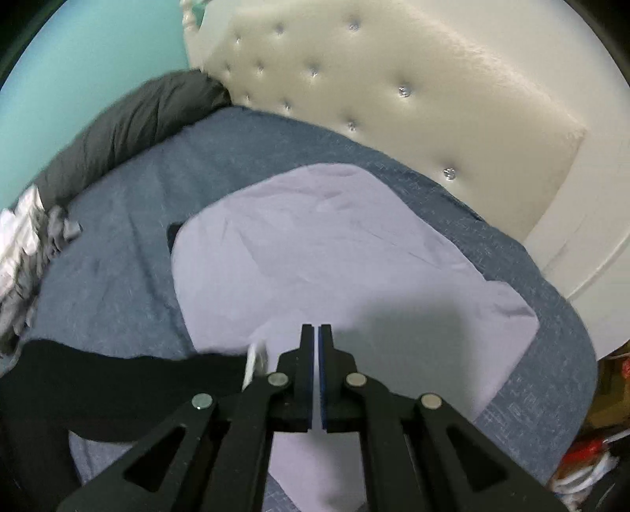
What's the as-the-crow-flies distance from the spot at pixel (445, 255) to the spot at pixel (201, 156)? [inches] 21.2 in
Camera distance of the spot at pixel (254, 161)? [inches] 16.9 in
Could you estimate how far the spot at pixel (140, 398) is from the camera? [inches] 7.4 in
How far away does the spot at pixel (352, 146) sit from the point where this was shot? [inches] 15.7 in
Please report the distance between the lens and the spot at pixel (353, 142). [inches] 15.9 in
